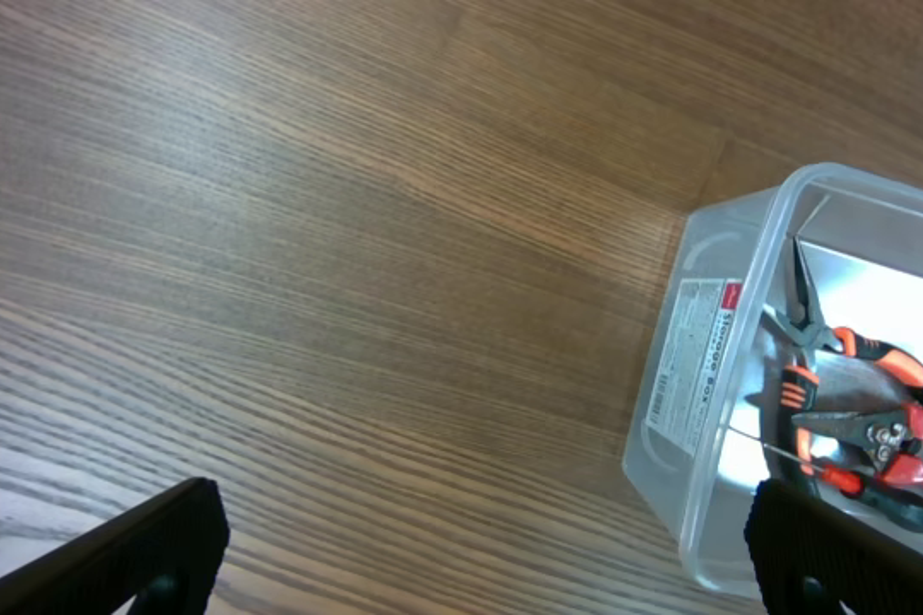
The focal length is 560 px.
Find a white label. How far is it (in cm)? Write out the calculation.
Pixel: (701, 322)
Endpoints: (669, 440), (712, 278)
Apparent size = √((712 − 669)² + (440 − 278)²) = 168 px
True size ≈ 8.0 cm
Distance from the camera = focal length × true size / apparent size = 560 × 8.0 / 168 = 26.7 cm
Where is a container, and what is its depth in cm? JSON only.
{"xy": [922, 262], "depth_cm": 34.5}
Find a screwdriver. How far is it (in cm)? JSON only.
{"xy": [903, 504], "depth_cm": 33.5}
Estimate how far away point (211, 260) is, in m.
0.281
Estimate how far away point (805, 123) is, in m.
0.325
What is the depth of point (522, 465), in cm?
31.7
